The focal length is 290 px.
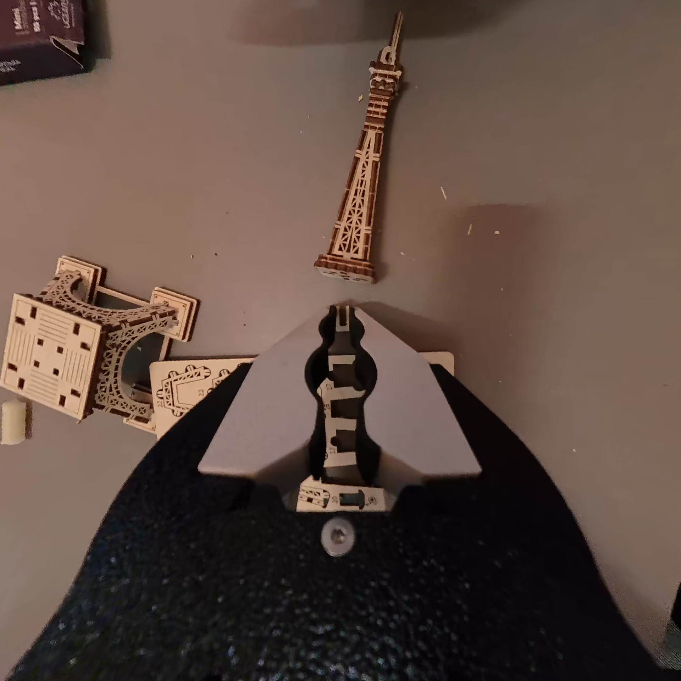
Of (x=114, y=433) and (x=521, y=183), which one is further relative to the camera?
(x=114, y=433)

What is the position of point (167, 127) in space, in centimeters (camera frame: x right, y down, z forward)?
(-9.3, -11.4, 15.3)

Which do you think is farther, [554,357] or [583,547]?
[554,357]

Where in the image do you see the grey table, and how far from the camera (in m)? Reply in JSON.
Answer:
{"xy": [184, 166], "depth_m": 0.154}

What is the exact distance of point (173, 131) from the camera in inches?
6.02

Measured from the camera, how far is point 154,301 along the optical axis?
6.22 inches

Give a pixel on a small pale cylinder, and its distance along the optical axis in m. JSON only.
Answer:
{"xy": [14, 422], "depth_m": 0.174}

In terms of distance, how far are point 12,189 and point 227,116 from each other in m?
0.135

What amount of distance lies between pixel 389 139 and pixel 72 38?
0.160 meters

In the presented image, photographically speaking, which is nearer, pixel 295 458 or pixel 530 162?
pixel 295 458

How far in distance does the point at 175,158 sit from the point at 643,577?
0.337 metres

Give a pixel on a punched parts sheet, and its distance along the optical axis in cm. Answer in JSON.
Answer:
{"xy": [184, 383], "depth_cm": 15.9}

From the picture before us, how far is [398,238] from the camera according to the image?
0.484 ft

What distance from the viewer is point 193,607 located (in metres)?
0.042

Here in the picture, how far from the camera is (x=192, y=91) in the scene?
0.150 meters

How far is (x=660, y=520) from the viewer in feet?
0.486

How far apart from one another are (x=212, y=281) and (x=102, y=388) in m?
0.076

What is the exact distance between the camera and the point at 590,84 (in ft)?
0.430

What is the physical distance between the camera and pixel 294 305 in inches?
6.19

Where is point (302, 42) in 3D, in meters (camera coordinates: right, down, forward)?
(-0.019, -0.148, 0.142)
